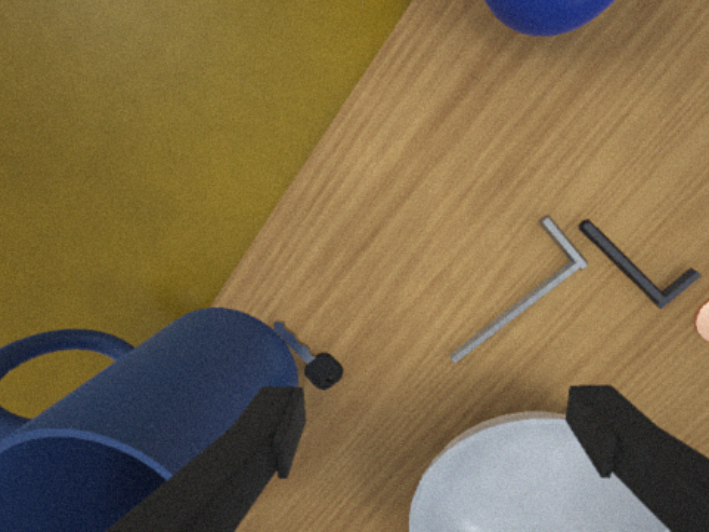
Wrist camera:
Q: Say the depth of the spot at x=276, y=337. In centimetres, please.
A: 22.1
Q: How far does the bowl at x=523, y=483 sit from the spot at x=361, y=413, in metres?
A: 0.103
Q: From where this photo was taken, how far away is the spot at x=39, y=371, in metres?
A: 0.256
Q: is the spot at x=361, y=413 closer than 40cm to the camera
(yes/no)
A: Yes.
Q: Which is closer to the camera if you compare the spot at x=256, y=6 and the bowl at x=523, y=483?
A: spot at x=256, y=6
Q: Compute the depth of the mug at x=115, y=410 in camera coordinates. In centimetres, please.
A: 13.9
